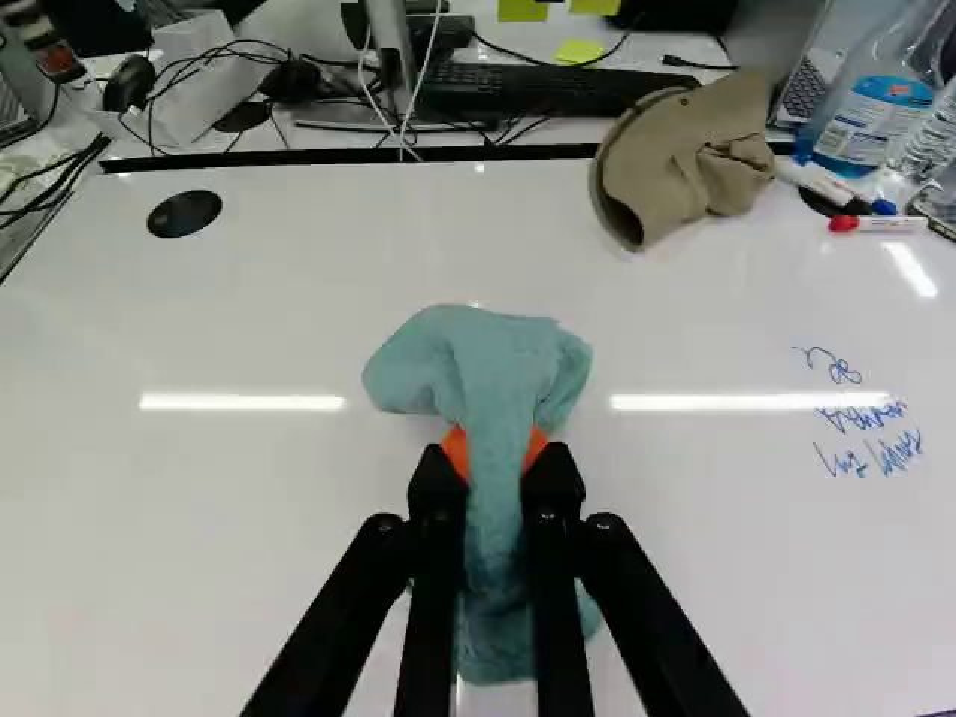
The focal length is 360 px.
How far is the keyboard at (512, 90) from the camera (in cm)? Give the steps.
Real size ≈ 34.5 cm
Endpoints: (420, 90), (656, 90)
Size in pixels = 656 - 420 = 236 px
Distance = focal length × real size / size in pixels = 360 × 34.5 / 236 = 52.6 cm
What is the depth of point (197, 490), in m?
0.278
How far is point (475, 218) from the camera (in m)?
0.430
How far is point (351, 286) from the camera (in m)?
0.379
